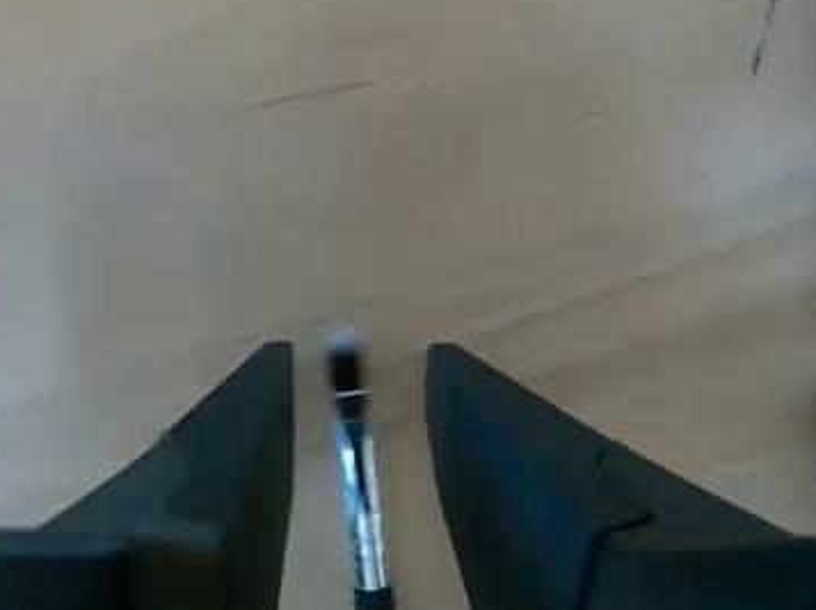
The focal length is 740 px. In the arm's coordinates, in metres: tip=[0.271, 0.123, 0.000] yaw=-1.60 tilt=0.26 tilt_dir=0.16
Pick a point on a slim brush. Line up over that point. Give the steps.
Slim brush: pixel (362, 503)
Spot straight below the gripper: (372, 386)
Error right in the picture ≈ -0.002 m
Error up in the picture ≈ -0.017 m
Picture right, in the arm's axes = (cos(yaw), sin(yaw)) = (cos(-1.60), sin(-1.60)) = (-0.029, -1.000)
Picture up, in the arm's axes = (-sin(yaw), cos(yaw)) = (1.000, -0.029)
Move = error right × picture right + error up × picture up = -0.002 × (-0.029, -1.000) + (-0.017) × (1.000, -0.029) = (-0.017, 0.002) m
Goal = tip + move = (0.271, 0.123) + (-0.017, 0.002) = (0.254, 0.125) m
Distance to move = √((-0.017)² + 0.002²) = 0.017 m
Already lined up (within 0.02 m)? 0.017 < 0.02, so yes
